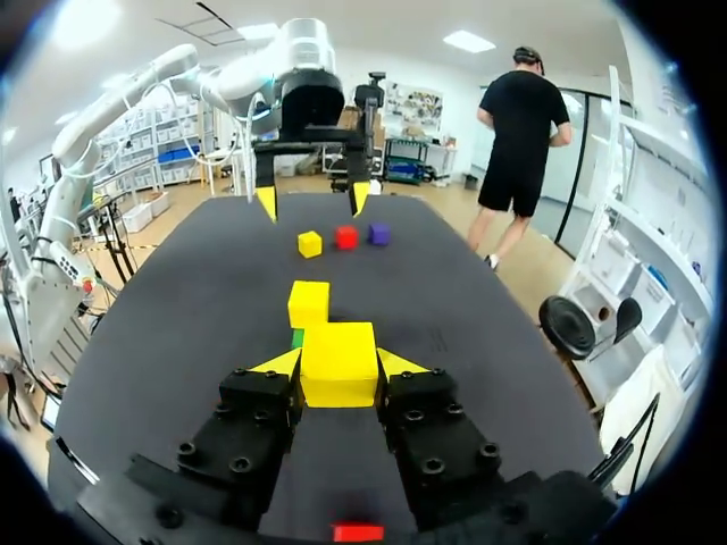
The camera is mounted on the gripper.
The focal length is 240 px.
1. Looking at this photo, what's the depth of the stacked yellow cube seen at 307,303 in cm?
18.5
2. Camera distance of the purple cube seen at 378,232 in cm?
44.0
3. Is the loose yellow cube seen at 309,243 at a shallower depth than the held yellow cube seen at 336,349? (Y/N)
N
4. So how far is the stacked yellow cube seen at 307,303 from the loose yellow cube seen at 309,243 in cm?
21.8
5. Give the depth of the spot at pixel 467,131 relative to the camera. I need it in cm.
397.1
